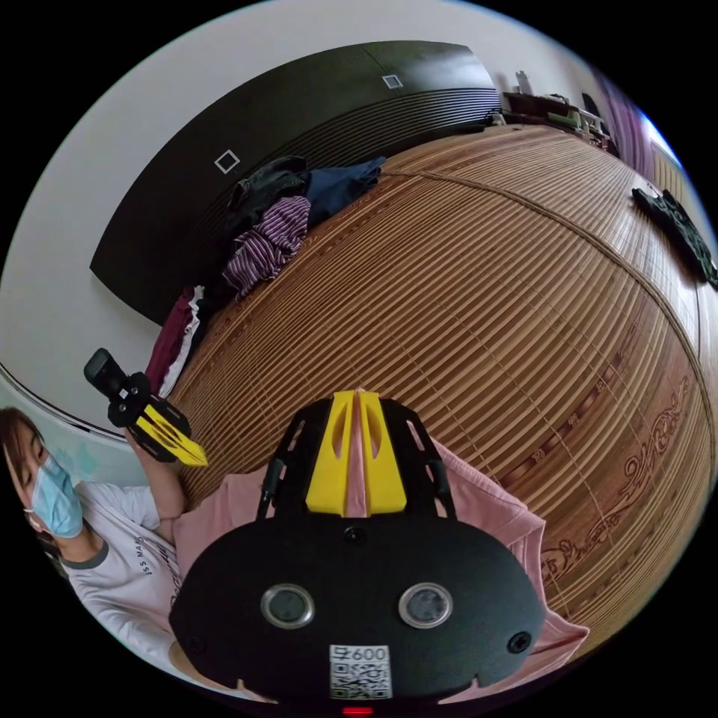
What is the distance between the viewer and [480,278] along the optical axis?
0.24 m

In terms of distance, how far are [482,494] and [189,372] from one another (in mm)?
783

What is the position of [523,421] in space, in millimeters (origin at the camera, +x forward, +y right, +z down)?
(164, 162, 52)

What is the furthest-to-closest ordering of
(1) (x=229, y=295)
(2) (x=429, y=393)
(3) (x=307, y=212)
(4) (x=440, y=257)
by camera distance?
(1) (x=229, y=295) → (3) (x=307, y=212) → (4) (x=440, y=257) → (2) (x=429, y=393)

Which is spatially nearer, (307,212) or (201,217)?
(307,212)

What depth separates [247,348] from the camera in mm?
422

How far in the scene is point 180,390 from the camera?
0.55 m

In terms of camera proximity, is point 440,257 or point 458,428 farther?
point 440,257

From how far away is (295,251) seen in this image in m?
0.48

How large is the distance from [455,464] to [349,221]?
1.713ft

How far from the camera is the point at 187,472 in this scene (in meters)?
0.39

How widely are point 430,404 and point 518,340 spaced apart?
124 millimetres

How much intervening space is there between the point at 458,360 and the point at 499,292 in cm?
10.9

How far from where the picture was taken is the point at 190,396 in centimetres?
49.8

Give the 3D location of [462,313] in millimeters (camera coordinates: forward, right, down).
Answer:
(234, 129, -67)

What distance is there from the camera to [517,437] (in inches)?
6.38

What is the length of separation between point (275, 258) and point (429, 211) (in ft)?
1.25

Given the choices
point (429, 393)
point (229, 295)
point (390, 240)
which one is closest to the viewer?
point (429, 393)

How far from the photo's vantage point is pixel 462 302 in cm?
23.9

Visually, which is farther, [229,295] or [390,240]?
[229,295]

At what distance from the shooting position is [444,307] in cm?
24.8

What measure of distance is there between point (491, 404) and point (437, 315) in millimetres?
125

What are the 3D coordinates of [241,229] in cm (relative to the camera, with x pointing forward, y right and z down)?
(47.4, -33.4, -40.0)
